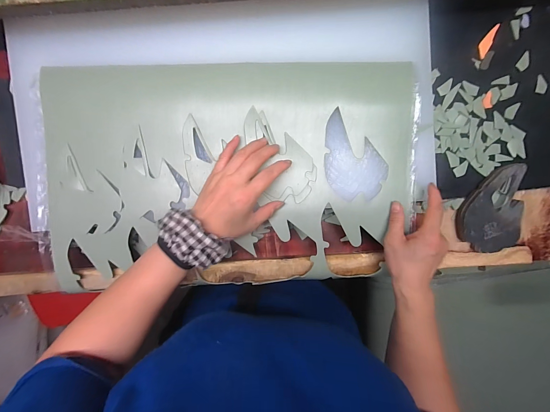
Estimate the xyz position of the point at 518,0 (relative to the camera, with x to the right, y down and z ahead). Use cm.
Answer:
(35.0, -29.7, 39.0)

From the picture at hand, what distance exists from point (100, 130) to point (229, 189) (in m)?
0.220

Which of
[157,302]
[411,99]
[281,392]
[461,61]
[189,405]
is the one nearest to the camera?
[189,405]

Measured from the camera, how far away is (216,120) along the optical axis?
0.384m

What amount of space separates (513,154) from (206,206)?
46.3cm

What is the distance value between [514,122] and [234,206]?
443 millimetres

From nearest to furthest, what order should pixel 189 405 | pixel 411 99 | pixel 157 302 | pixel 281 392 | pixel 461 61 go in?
pixel 189 405 < pixel 281 392 < pixel 157 302 < pixel 411 99 < pixel 461 61

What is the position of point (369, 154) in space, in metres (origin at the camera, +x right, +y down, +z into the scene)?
(0.136, -0.074, 0.388)

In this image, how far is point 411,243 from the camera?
35.2 cm

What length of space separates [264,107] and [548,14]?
444 millimetres

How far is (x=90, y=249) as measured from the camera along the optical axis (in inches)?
15.88

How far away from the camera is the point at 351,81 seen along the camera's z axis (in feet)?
1.222

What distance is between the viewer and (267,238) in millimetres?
442

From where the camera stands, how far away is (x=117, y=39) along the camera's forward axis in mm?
356

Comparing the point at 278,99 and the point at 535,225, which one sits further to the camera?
the point at 535,225

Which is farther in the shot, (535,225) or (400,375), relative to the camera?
(535,225)

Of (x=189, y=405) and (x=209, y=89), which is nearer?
(x=189, y=405)

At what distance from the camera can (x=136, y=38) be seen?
36.5 centimetres

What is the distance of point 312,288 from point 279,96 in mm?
296

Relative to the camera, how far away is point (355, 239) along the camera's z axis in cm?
39.7

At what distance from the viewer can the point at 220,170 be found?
350 mm

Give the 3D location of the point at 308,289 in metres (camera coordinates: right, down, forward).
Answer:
(0.053, 0.132, 0.425)

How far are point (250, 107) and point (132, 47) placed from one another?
17.8 centimetres
